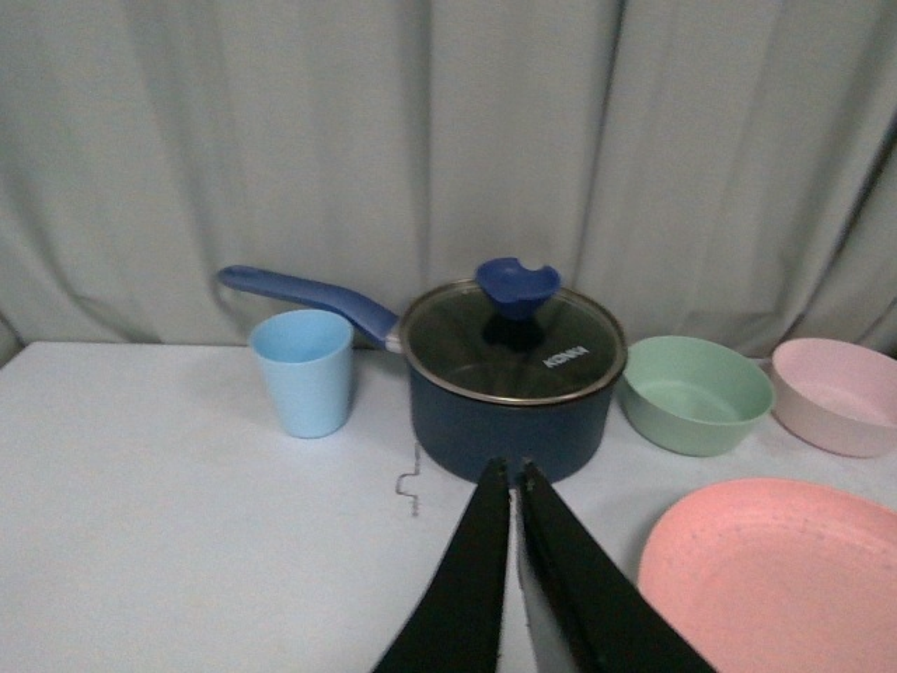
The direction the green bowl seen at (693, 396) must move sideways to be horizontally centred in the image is left.
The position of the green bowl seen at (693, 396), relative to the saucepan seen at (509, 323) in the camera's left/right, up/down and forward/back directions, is 0.177 m right, 0.063 m down and 0.083 m forward.
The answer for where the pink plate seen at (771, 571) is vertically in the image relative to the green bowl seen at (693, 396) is down.
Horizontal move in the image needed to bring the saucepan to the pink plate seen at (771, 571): right.
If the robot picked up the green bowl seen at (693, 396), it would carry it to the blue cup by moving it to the left in the frame.
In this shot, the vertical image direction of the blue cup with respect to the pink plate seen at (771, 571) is up.
